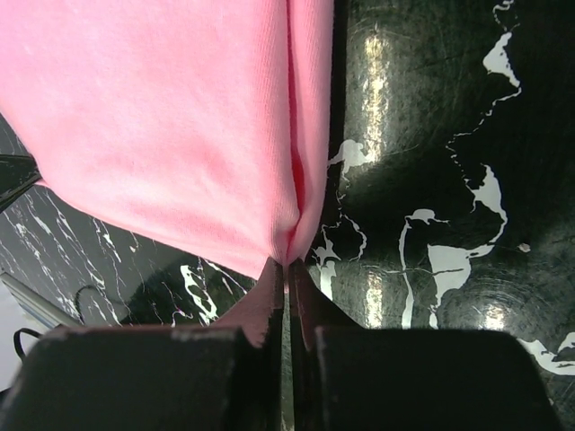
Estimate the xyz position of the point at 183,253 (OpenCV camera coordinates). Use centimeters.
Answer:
(-6.4, 2.0, 20.9)

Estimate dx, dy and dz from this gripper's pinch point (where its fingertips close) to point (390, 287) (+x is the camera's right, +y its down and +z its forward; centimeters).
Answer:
(3.9, 0.7, -1.6)

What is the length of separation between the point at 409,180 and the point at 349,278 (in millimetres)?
52

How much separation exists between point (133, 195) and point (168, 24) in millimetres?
87

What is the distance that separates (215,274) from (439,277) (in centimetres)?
12.5

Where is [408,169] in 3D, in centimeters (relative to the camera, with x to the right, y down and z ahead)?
(3.5, -1.5, 10.5)

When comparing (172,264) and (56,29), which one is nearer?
(56,29)

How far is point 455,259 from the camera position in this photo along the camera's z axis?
0.11 m

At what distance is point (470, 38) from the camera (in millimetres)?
81

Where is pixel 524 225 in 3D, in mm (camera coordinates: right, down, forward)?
(63, 2, 95)

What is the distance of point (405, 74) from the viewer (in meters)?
0.09

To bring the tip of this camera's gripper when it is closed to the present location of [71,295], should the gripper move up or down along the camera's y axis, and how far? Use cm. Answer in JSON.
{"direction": "down", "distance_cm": 7.3}

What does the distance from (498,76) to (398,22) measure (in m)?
0.03

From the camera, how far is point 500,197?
9.5 centimetres

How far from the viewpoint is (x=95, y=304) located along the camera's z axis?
1.243 feet

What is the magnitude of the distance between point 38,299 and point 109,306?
305 millimetres

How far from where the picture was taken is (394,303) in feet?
0.44

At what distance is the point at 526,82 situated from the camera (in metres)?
0.08

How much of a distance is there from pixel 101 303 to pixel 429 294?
34.8 cm

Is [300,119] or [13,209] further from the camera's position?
[13,209]

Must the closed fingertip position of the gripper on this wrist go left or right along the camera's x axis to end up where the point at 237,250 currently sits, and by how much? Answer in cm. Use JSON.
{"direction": "left", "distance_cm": 2.1}

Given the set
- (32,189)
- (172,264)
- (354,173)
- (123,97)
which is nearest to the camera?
(354,173)

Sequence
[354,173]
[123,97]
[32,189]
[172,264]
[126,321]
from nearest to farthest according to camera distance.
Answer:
1. [354,173]
2. [123,97]
3. [172,264]
4. [32,189]
5. [126,321]

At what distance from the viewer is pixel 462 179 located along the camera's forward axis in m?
0.10

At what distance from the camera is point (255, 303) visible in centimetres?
9.4

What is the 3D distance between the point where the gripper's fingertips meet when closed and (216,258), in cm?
3.8

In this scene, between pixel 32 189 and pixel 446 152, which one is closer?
pixel 446 152
